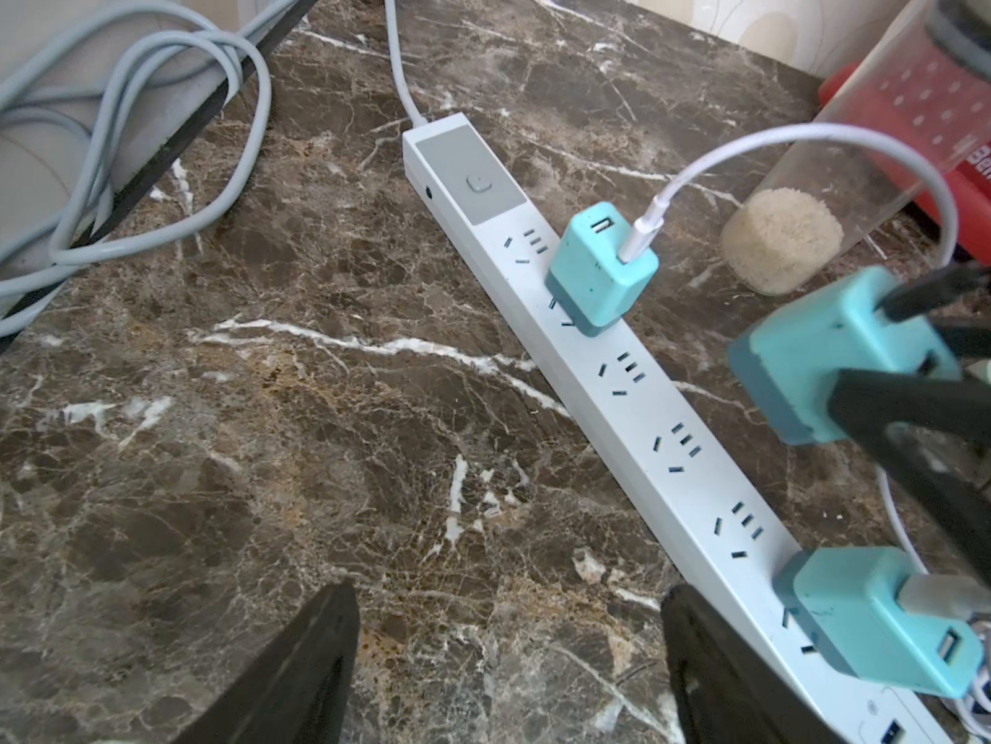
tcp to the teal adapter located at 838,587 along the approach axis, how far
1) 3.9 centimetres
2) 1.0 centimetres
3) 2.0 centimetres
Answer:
1
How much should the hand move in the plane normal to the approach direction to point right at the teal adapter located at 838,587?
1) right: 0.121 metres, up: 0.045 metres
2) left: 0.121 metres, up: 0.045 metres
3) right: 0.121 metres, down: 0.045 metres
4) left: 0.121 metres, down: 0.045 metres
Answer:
3
